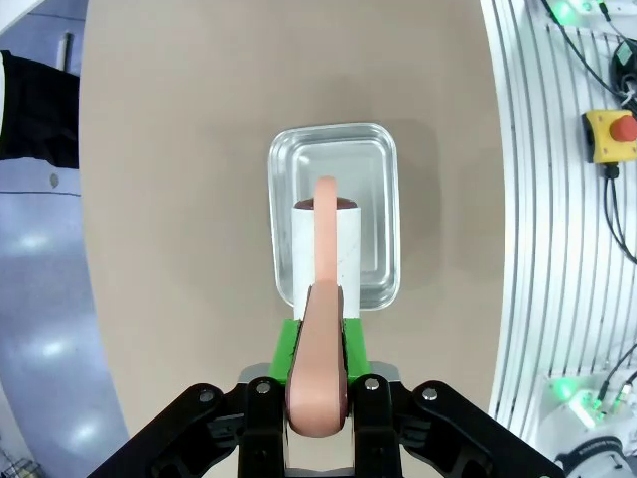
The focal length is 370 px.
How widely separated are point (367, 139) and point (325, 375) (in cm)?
30.4

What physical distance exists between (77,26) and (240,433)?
2.068m

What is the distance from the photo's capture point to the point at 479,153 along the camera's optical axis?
14.35 inches

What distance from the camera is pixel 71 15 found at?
1334mm

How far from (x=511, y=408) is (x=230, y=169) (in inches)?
23.22

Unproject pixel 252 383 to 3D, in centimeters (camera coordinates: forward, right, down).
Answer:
(10.5, -2.0, 4.4)

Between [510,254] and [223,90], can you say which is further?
[510,254]

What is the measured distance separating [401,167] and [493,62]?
11.04 inches

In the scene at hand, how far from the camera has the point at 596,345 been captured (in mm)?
483

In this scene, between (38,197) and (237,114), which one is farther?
(38,197)

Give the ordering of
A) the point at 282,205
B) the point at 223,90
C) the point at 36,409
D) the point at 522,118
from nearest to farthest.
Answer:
the point at 282,205, the point at 223,90, the point at 522,118, the point at 36,409

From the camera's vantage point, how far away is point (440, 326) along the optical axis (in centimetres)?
40.0

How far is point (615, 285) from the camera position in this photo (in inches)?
18.32

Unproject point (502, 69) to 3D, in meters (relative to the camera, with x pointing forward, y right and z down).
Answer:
(0.474, 0.283, -0.262)

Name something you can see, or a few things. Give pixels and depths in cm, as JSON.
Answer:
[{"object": "pan", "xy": [374, 176], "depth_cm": 39.2}, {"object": "roller", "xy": [320, 254], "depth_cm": 17.7}]

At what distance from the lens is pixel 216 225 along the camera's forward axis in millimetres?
443

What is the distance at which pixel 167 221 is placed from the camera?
45.8cm

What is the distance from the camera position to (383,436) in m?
0.083
